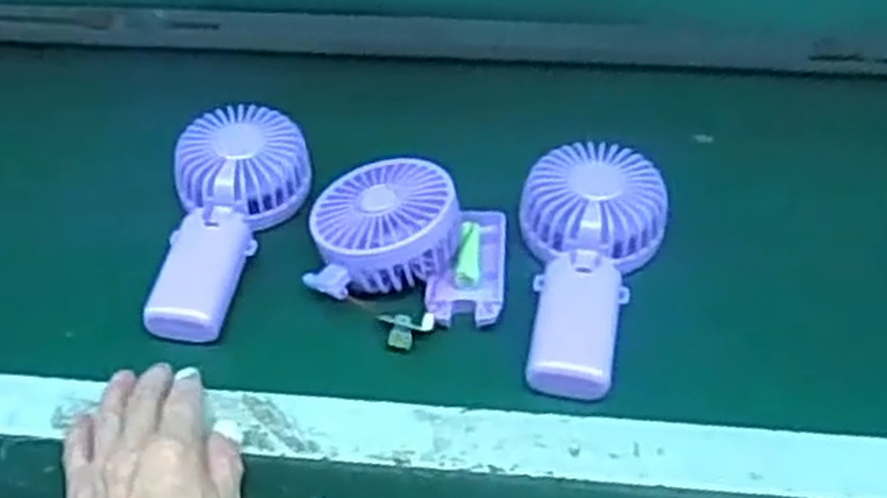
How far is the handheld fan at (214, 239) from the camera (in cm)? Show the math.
Edges: (253, 104), (205, 343)
Actual size ≈ 14.9 cm
Apparent size = √((253 − 205)² + (343 − 104)²) = 244 px
Focal length ≈ 1010 px
Depth = focal length × actual size ÷ apparent size = 1010 × 14.9 ÷ 244 = 61.7 cm
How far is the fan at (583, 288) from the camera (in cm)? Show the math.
Edges: (601, 141), (573, 398)
Actual size ≈ 15.0 cm
Apparent size = √((601 − 573)² + (398 − 141)²) = 259 px
Depth = focal length × actual size ÷ apparent size = 1010 × 15.0 ÷ 259 = 58.5 cm
